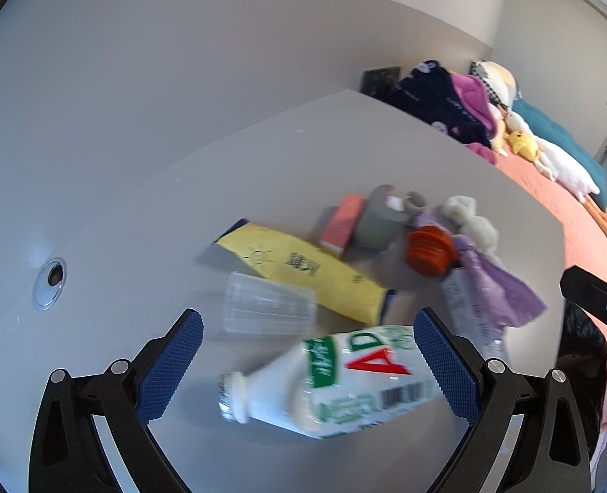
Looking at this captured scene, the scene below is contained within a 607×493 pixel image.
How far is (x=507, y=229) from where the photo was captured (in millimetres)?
256

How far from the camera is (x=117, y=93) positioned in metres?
0.173

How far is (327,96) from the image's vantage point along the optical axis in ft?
1.384

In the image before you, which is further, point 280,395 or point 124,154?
point 124,154

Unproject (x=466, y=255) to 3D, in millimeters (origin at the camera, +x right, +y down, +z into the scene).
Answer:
(137, 8, 186)

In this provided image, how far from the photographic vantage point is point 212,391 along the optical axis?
0.152m

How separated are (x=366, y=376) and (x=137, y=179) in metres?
0.311

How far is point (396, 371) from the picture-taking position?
131 mm

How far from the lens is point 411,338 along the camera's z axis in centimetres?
14.0

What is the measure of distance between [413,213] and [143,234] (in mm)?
269

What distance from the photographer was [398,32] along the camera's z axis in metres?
0.420

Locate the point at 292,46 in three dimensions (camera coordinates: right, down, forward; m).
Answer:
(-0.018, -0.291, 0.292)

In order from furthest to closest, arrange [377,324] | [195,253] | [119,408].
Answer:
[195,253] > [377,324] > [119,408]

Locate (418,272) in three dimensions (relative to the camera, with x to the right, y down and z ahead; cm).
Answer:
(10.2, 2.3, 21.1)

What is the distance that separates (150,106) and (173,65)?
52 millimetres

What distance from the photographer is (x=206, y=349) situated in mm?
169

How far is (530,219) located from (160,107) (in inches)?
20.31

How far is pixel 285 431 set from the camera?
0.139 metres

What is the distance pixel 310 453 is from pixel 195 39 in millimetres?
390

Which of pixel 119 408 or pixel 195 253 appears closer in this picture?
pixel 119 408

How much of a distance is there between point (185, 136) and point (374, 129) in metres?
0.271

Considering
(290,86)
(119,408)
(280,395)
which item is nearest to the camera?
(119,408)

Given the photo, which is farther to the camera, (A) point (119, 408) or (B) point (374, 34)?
(B) point (374, 34)
